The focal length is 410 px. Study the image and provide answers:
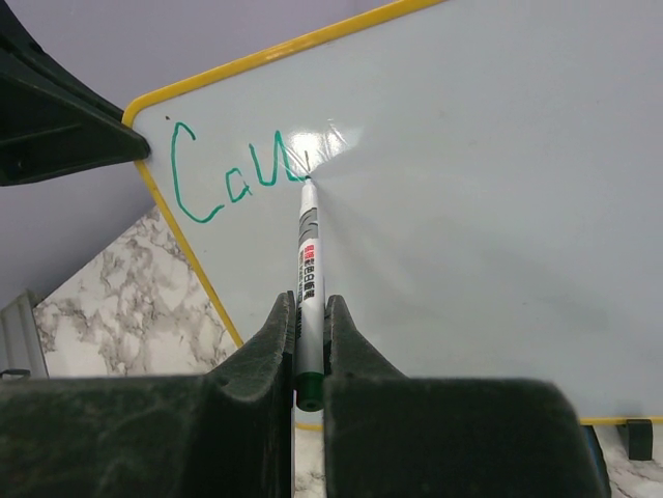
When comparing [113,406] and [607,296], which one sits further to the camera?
[607,296]

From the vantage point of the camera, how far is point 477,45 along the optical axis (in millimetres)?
170

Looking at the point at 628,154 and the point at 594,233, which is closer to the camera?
the point at 628,154

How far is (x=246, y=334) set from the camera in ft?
0.96

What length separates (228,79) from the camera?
0.20m

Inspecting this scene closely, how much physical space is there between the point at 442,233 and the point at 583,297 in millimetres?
90

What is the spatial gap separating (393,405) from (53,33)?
2.133 ft

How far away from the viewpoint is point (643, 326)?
0.23 m

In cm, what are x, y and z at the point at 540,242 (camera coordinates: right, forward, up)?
(11.0, 21.5, 0.5)

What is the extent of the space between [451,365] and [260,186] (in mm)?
172

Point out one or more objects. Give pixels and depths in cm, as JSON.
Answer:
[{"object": "board", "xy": [466, 187], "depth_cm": 20.6}, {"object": "white marker", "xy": [308, 270], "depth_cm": 15.3}]

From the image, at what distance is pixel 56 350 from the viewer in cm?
53.6

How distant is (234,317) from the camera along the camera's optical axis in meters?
0.29

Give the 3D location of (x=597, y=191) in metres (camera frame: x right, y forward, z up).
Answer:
(0.127, 0.195, 0.029)

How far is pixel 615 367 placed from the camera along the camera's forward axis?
25.1cm

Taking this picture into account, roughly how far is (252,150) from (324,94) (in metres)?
0.05

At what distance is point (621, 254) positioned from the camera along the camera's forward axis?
0.21m

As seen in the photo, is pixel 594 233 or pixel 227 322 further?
pixel 227 322
